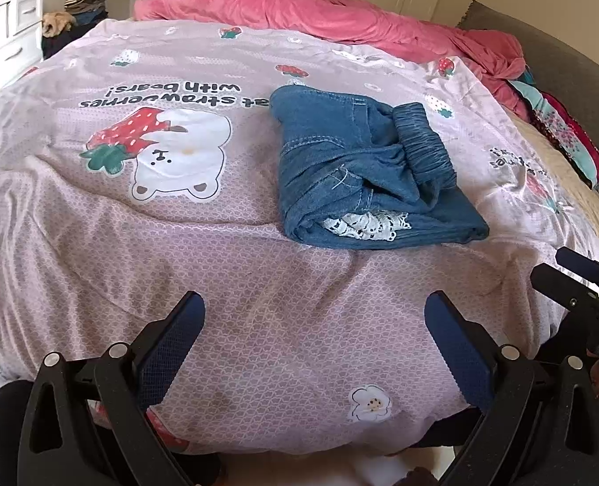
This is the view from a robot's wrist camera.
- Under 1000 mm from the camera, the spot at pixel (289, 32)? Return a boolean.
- true
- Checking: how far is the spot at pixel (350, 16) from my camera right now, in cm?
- About 63.0 cm.
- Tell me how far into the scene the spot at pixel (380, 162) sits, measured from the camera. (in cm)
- Maybe 16.1 cm.
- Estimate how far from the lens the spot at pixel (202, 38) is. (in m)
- Roughly 0.417 m from the viewpoint.
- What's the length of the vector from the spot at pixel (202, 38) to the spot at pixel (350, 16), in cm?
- Roughly 51.9 cm.
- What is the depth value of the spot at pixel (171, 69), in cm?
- 30.5 cm, roughly.
